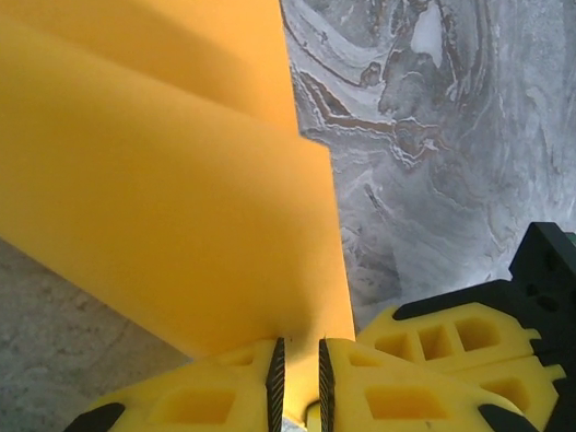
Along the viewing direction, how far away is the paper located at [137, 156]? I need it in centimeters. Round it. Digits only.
7

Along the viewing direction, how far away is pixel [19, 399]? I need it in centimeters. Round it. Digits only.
7

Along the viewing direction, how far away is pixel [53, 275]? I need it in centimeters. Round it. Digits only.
7

